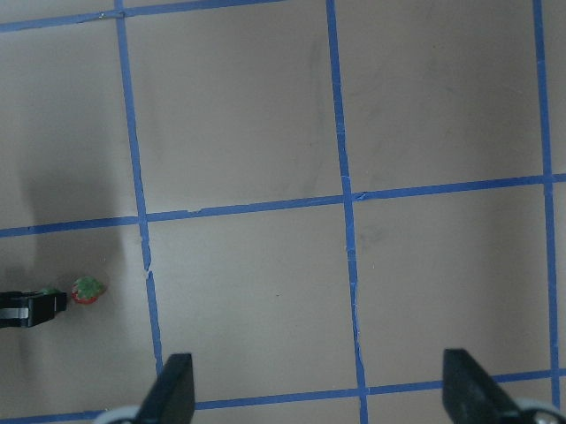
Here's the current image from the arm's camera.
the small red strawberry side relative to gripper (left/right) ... Left.
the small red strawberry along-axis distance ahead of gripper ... 302 millimeters.
